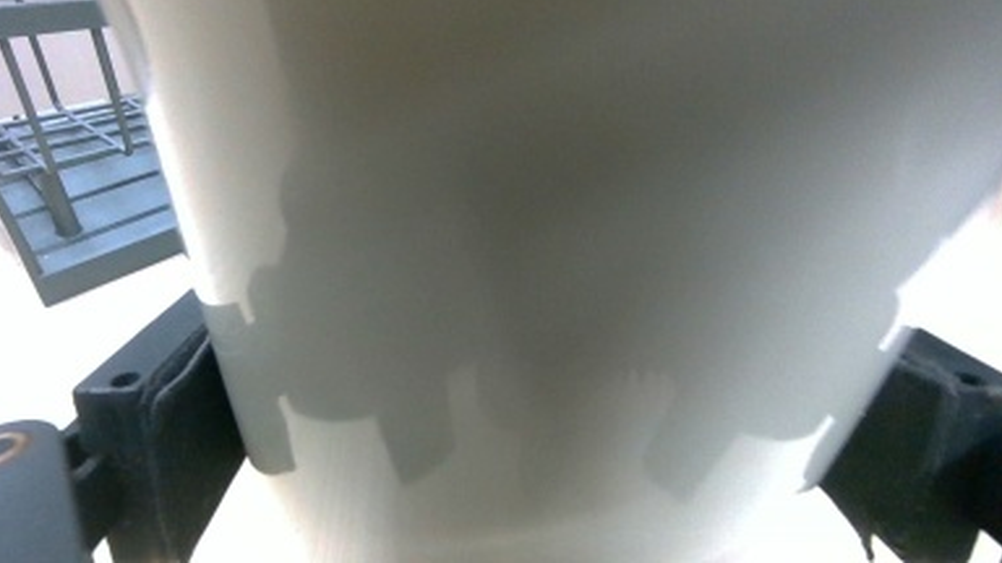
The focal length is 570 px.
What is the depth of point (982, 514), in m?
0.065
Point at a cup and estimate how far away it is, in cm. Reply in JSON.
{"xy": [562, 199], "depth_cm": 4.7}
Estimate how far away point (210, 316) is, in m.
0.067
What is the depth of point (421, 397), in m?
0.058
